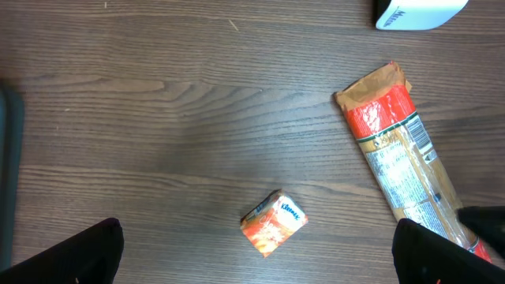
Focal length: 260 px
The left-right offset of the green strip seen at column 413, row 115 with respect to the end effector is 7.9 in to the right.
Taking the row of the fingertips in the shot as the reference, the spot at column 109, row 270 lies below it.
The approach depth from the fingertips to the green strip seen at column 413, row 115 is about 9.2 in.
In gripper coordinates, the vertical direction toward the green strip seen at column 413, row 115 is down.
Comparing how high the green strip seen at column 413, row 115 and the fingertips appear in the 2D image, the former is higher.
